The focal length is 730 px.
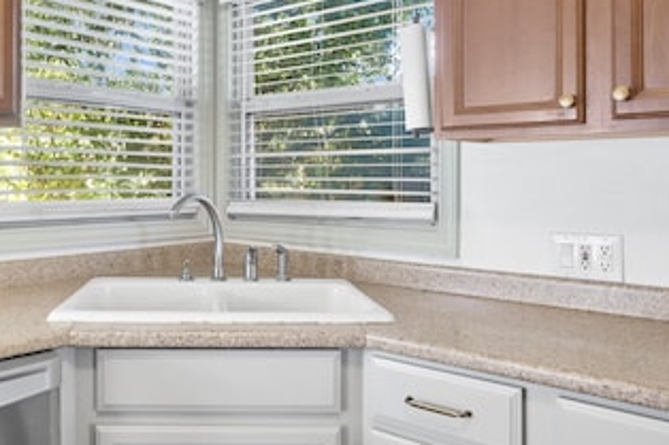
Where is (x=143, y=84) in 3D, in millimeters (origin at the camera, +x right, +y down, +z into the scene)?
(-684, -497, 2549)

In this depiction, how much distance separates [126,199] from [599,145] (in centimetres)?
149

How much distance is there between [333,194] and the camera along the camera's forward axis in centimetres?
253

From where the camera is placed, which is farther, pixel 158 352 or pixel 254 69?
pixel 254 69

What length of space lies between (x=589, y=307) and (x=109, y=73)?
164 centimetres

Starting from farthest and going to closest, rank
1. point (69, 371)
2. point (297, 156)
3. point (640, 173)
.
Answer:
1. point (297, 156)
2. point (640, 173)
3. point (69, 371)

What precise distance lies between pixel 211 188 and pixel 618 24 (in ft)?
5.29

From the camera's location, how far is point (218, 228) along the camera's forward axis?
7.41 ft

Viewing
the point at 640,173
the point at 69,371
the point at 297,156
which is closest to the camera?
the point at 69,371

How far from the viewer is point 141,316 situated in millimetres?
1665

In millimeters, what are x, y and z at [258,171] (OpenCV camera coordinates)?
(-287, -190, 2712)

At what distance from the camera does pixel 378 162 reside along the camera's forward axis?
243 cm

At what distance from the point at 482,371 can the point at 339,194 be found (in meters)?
1.13

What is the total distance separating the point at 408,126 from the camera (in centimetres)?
214

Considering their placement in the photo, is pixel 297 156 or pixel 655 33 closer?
pixel 655 33

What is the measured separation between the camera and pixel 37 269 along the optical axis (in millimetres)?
2163

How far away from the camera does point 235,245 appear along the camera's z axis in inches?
107

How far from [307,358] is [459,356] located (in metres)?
0.33

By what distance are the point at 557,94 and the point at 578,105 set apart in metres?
0.05

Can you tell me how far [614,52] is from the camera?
1.61m

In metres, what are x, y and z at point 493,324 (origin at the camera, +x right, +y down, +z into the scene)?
(0.36, 0.24, 1.78)

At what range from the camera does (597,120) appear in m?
1.65

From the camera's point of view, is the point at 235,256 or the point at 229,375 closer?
the point at 229,375
